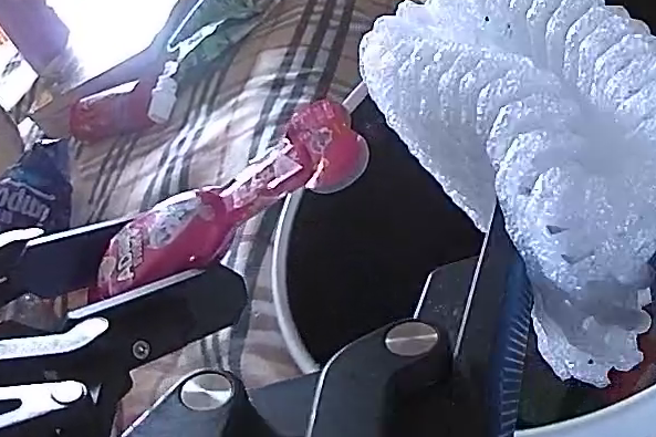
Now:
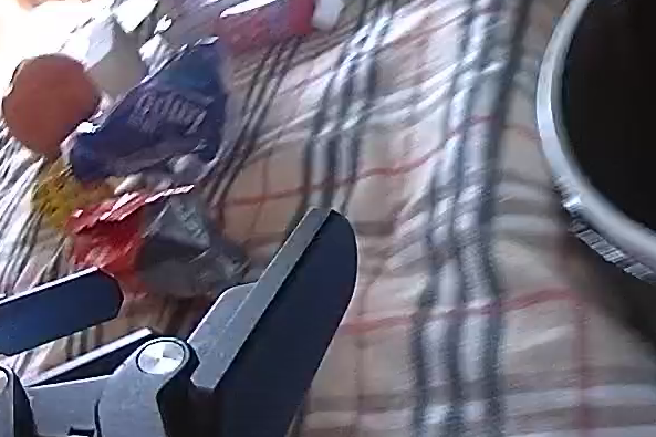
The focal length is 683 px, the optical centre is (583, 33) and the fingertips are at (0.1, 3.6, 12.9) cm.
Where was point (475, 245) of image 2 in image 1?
[225, 357]
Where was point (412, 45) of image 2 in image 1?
[216, 152]
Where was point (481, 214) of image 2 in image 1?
[238, 328]
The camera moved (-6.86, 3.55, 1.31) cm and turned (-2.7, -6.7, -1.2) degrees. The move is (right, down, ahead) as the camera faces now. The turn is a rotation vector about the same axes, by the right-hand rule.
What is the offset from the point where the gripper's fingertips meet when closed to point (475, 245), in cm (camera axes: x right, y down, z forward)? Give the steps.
Match in image 1: (225, 357)
Lens distortion: too large to triangulate
Estimated depth: about 20.2 cm
Right of the camera: about -3.3 cm
Down from the camera: about 6.5 cm
Offset = (right, down, depth) - fingertips = (-3.3, 6.5, 20.2) - (0.1, 3.6, 12.9) = (-3.4, 2.9, 7.3) cm
Would the fingertips close on that exact spot? no
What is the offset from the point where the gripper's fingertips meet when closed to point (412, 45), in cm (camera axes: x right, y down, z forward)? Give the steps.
Match in image 1: (216, 152)
Lens distortion: too large to triangulate
Estimated depth: about 31.2 cm
Right of the camera: about -8.0 cm
Down from the camera: about 0.6 cm
Offset = (right, down, depth) - fingertips = (-8.0, 0.6, 31.2) - (0.1, 3.6, 12.9) = (-8.1, -3.0, 18.3) cm
Would the fingertips close on that exact spot? no
